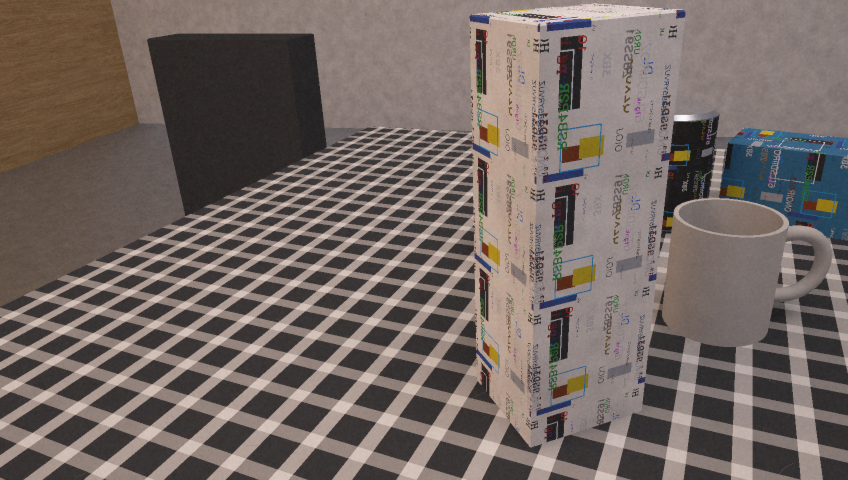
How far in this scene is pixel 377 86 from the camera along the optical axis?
3946mm

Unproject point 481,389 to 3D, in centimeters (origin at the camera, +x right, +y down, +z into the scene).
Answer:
(3.5, 9.2, 38.9)

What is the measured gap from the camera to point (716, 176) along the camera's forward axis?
72.1cm

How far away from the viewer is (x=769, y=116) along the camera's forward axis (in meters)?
3.391

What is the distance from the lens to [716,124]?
553 mm

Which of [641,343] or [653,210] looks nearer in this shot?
[653,210]

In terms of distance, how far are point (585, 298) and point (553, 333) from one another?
0.024m

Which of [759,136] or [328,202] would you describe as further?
[328,202]

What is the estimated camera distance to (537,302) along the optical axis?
305 mm

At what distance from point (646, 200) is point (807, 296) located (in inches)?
9.79

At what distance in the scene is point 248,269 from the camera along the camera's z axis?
1.838 feet

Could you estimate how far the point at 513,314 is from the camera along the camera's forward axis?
328mm

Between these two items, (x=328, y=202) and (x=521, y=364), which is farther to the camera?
(x=328, y=202)

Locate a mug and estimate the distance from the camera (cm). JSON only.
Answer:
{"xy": [732, 269], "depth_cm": 39.5}

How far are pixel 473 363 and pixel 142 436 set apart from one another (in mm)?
203

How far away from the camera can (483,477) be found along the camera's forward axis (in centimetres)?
32.4

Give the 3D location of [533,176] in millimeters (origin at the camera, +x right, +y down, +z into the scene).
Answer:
(48, -28, 281)

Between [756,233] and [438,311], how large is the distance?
229 mm
